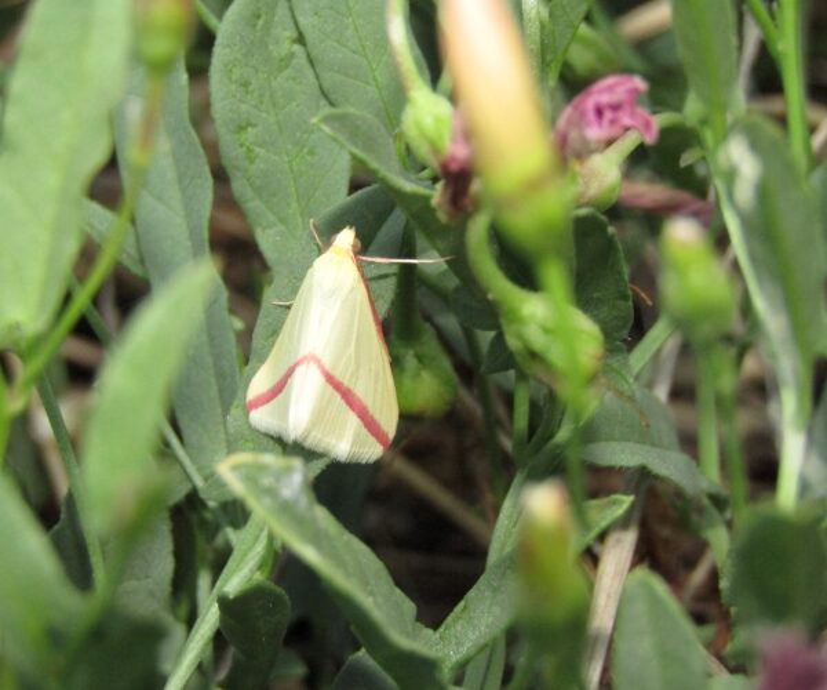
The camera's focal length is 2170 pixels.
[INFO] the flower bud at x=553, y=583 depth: 10.6 centimeters
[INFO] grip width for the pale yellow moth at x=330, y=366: 0.9 centimeters
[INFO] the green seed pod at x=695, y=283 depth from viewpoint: 11.4 centimeters
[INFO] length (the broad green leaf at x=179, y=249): 3.1 centimeters
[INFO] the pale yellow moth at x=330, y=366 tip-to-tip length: 1.6 centimeters
